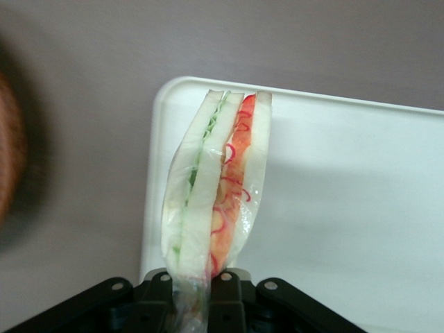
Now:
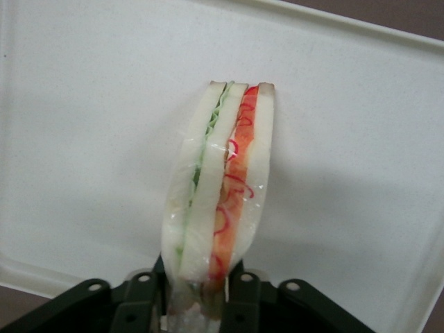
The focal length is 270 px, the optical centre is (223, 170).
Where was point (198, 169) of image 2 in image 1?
moved
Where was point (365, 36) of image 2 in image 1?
[427, 113]
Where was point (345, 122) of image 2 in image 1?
[416, 172]
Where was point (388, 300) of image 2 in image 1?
out of view
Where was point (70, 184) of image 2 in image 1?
hidden
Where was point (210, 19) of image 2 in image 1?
[316, 111]
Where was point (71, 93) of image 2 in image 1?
hidden
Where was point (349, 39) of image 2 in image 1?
[415, 116]
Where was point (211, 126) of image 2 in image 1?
moved
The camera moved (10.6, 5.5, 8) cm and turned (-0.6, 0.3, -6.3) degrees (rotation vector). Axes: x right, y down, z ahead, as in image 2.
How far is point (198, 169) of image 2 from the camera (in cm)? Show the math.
Same point in image 1: it moved, so can't triangulate
Depth ≈ 14.3 cm
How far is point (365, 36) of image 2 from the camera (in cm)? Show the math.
Same point in image 1: (427, 113)
Lens distortion: small
Corrected for the turn = (427, 113) rotated by (0.6, -0.3, 6.3) degrees = (430, 133)
Disparity in y = 133 - 36 = 97 px
Pixels from centre = 133 - 170 = -37 px
Depth = (focal length * move down - pixels from centre * move ahead) / disparity = (270 * 5.5 - (-37) * 8) / 97 = (1485 - (-296)) / 97 = 1781 / 97 = 18.4 cm
